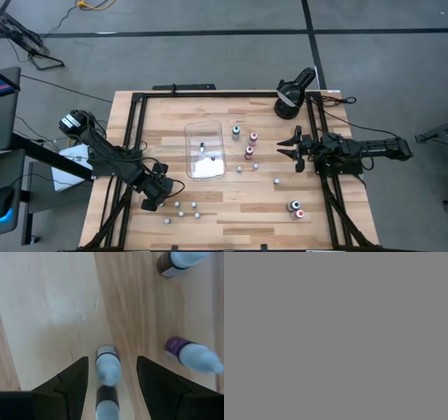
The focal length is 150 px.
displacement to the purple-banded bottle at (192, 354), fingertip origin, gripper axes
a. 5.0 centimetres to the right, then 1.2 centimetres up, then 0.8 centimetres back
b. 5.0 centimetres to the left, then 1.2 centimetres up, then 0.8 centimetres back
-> a
